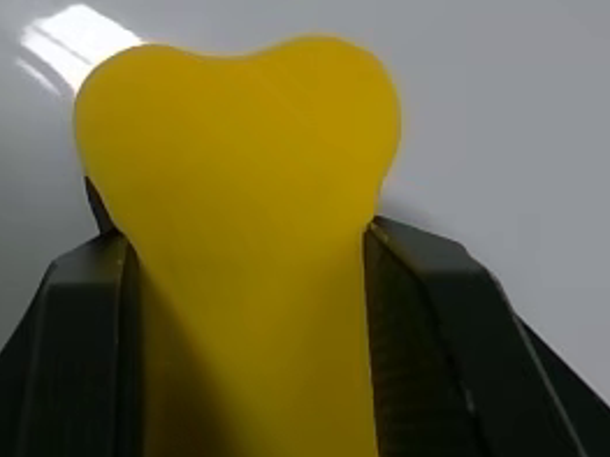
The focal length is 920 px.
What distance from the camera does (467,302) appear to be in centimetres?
7.9

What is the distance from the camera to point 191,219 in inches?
3.81

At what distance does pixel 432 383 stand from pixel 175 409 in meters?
0.029

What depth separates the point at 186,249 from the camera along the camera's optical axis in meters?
0.096

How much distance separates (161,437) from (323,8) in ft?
0.272

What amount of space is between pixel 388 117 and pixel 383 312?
2.4cm

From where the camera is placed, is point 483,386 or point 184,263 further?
point 184,263

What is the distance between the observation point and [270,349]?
95 millimetres

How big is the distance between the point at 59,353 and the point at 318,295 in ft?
0.110

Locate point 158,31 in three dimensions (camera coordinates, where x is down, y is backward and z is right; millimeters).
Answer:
(-33, -152, -25)

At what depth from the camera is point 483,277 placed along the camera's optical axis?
83 millimetres

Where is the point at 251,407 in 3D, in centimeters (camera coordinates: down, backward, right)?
(1.8, -9.4, -0.6)

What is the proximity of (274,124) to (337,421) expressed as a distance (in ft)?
0.105

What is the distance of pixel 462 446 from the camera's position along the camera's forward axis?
0.071 m

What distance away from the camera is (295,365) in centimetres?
9.5

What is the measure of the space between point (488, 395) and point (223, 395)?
32 millimetres

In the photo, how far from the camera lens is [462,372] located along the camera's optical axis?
7.2cm

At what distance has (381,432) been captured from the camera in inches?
3.67

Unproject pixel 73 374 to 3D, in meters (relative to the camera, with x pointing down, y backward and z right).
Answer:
(0.011, -0.069, -0.018)
